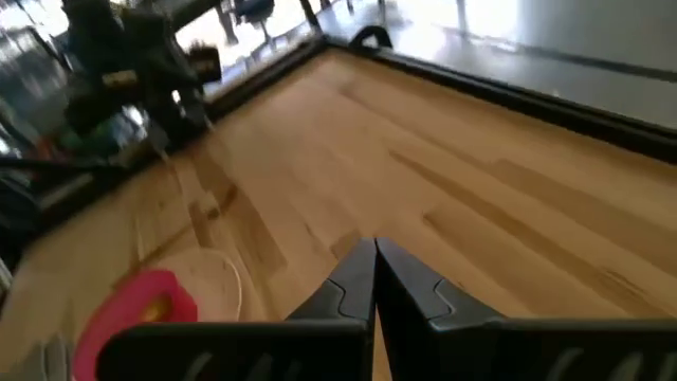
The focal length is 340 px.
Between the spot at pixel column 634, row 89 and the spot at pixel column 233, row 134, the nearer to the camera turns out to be the spot at pixel column 233, row 134.
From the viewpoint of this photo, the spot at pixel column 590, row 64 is 67.7 inches away.
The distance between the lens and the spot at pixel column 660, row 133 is 12.2 inches.
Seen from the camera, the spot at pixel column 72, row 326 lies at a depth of 17.2 inches.
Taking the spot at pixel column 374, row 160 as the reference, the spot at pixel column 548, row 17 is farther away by 66.8 inches.
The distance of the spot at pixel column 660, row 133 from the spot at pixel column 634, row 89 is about 63.1 inches.
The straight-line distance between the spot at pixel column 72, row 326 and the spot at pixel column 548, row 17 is 105.7 inches.
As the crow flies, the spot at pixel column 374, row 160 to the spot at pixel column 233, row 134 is 12.7 inches.
